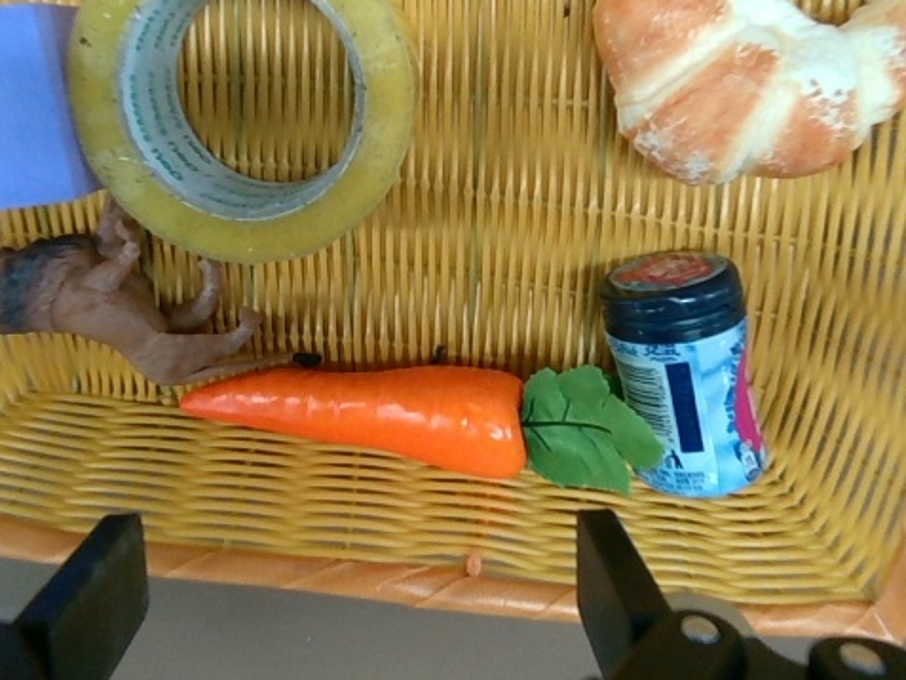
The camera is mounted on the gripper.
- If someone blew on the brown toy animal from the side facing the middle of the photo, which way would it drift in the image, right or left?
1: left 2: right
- 1
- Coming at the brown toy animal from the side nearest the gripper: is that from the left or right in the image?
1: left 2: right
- 2
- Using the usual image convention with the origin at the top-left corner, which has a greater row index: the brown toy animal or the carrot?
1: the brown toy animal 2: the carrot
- 2
